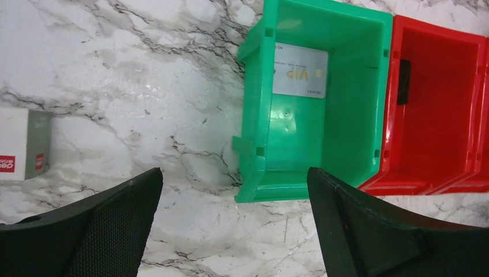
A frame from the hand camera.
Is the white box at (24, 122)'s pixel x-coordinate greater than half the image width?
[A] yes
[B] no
[B]
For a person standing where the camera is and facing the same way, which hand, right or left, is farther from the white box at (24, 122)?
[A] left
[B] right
[B]
